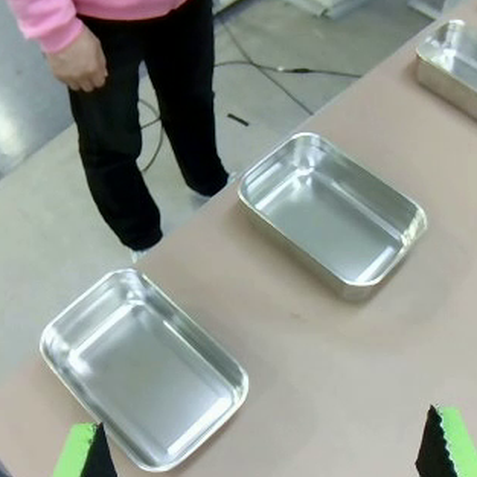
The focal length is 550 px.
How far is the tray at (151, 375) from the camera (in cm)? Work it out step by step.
True size ≈ 13.0 cm
Opposite edges: (92, 414), (193, 321)
Size in pixels = √((193 − 92)² + (414 − 321)²) = 137 px
Depth = focal length × true size / size in pixels = 550 × 13.0 / 137 = 52.2 cm
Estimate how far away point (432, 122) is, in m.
0.683
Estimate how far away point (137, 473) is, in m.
0.503
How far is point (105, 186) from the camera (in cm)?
134.7
